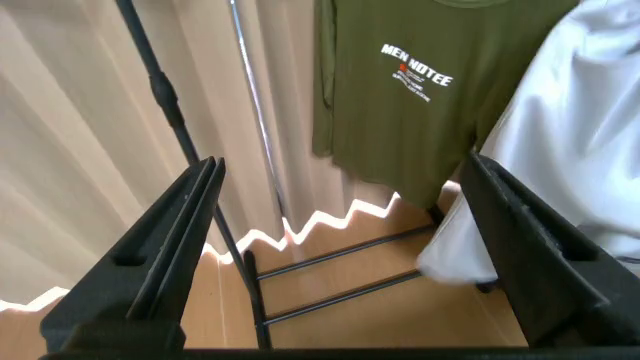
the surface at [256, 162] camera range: 40 inches
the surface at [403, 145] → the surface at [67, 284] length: 49 inches
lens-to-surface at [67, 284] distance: 46 inches
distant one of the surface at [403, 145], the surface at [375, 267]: the surface at [375, 267]
